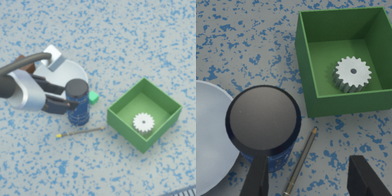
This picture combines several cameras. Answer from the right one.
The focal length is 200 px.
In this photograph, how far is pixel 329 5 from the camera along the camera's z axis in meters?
0.378

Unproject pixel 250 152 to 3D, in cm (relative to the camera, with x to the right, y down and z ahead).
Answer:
(-2.8, 3.5, 13.0)

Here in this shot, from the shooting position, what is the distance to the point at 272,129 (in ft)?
0.442

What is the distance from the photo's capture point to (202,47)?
1.038ft

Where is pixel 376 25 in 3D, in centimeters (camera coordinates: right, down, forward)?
(12.1, -10.7, 30.7)

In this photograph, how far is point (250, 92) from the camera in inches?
5.70

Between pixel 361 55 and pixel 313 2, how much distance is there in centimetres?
13.7

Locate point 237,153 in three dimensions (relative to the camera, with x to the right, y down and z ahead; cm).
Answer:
(-6.5, 6.3, 22.9)

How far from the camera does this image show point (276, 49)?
12.85 inches

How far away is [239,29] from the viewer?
1.107 ft

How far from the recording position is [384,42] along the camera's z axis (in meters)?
0.292

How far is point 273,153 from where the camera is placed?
0.131 meters

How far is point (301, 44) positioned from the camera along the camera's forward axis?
0.904 ft
